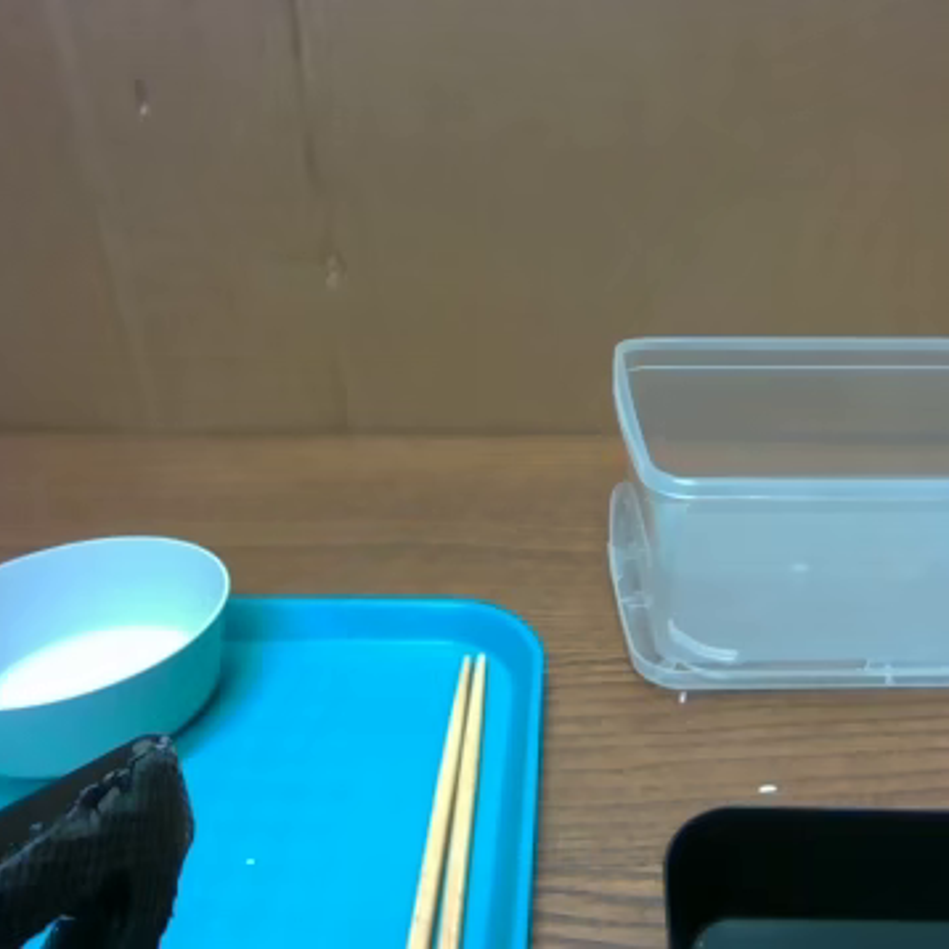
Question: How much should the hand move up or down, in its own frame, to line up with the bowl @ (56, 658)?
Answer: 6.6in down

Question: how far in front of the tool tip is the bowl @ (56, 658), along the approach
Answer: 9.5in

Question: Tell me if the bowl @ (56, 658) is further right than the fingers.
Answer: no

